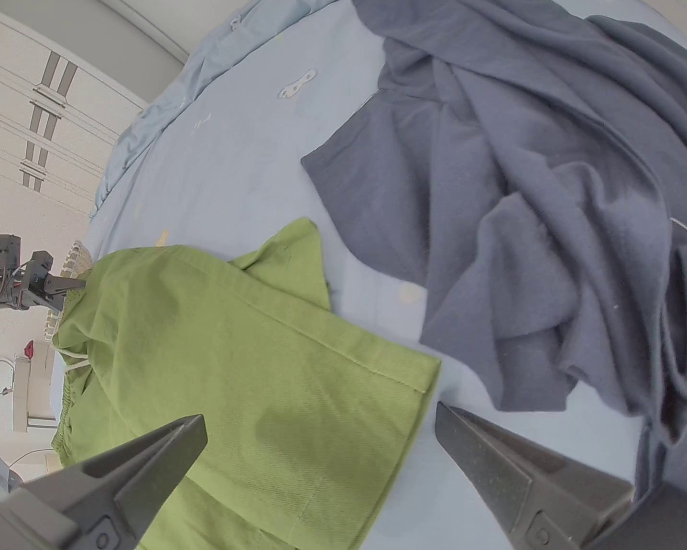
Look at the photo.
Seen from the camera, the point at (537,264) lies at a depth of 69mm.
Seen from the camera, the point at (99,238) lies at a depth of 536mm.
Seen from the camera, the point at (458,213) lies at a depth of 87mm.
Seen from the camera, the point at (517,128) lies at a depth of 87mm.
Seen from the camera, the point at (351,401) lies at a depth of 87mm.
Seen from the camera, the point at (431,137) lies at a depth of 121mm.
